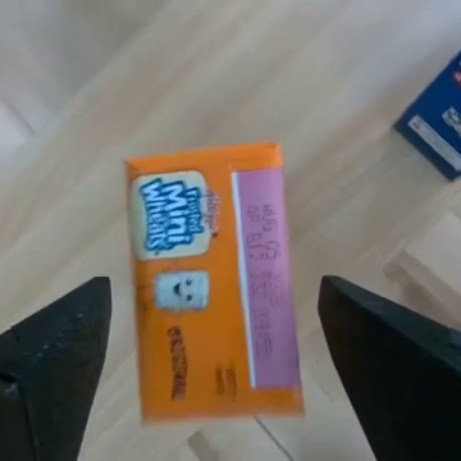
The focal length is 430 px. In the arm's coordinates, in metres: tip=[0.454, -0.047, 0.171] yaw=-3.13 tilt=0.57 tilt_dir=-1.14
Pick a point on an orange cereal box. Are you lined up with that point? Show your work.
Orange cereal box: pixel (218, 351)
Going straight down, the gripper lands at: (226, 301)
Offset right in the picture ≈ -0.002 m
Offset up in the picture ≈ -0.013 m
Picture right, in the arm's axes = (cos(yaw), sin(yaw)) = (cos(-3.13), sin(-3.13)) = (-1.000, -0.012)
Picture up, in the arm's axes = (-sin(yaw), cos(yaw)) = (0.012, -1.000)
Move = offset right * picture right + offset up * picture up = -0.002 * (-1.000, -0.012) + (-0.013) * (0.012, -1.000) = (0.002, 0.013) m
Target = tip + move = (0.454, -0.047) + (0.002, 0.013) = (0.456, -0.034) m
Distance to move = sqrt(0.002^2 + 0.013^2) = 0.013 m
Lined up (within 0.02 m)? 0.013 < 0.02, so yes
